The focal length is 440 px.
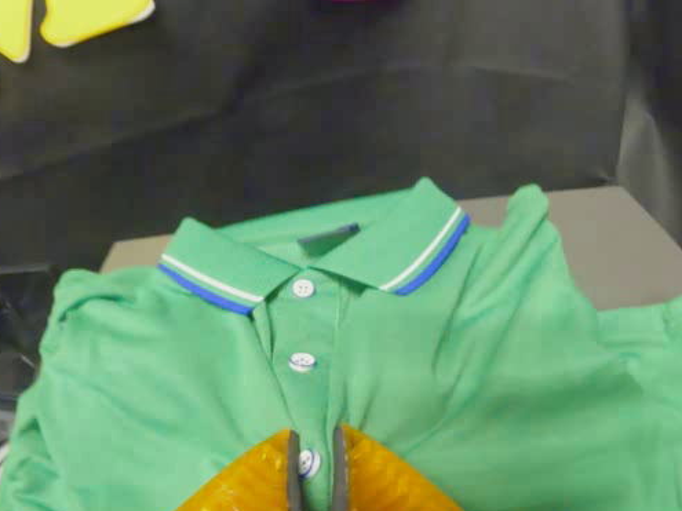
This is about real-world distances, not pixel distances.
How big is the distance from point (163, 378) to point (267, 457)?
0.071 m

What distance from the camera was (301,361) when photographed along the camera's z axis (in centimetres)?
16.6

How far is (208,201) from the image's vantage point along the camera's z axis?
646mm

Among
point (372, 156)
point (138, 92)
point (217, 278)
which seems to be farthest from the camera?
point (372, 156)

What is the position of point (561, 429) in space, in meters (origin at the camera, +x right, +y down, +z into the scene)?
(0.073, 0.064, 0.121)

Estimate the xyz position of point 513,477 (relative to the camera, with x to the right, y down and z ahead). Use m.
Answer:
(0.053, 0.076, 0.110)

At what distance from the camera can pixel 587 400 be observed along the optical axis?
12.6 cm

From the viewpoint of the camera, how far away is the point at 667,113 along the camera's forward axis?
0.432 meters

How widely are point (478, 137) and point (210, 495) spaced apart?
622 mm

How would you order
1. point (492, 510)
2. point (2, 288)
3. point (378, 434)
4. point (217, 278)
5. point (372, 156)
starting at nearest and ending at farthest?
point (492, 510) → point (378, 434) → point (217, 278) → point (2, 288) → point (372, 156)

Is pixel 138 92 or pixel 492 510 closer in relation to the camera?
pixel 492 510

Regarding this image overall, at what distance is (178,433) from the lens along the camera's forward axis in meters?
0.142

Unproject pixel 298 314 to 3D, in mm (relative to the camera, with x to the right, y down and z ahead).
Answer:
(-18, 29, 190)

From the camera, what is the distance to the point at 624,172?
0.555 meters

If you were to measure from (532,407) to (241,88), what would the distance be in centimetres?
54.1

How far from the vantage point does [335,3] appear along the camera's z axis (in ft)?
1.533

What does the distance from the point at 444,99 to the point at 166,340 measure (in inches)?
21.08

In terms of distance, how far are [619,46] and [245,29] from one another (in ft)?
1.645

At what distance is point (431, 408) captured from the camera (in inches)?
5.56

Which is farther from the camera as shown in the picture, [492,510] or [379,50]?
[379,50]

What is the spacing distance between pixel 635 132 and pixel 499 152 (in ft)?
0.712

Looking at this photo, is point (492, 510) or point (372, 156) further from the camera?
point (372, 156)

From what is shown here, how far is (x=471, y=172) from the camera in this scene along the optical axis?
0.648 metres
